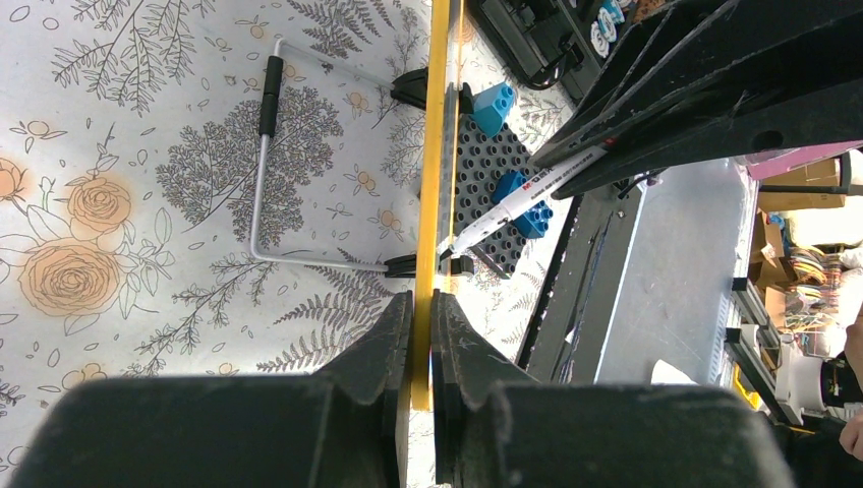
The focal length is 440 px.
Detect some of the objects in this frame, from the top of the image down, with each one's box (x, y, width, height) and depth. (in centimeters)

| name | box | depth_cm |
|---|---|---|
| blue plastic block | [470, 82, 45, 55] | 38.1 |
| cardboard box | [758, 158, 87, 54] | 165.8 |
| cardboard box | [749, 210, 36, 53] | 268.6 |
| cardboard box | [749, 257, 47, 34] | 269.7 |

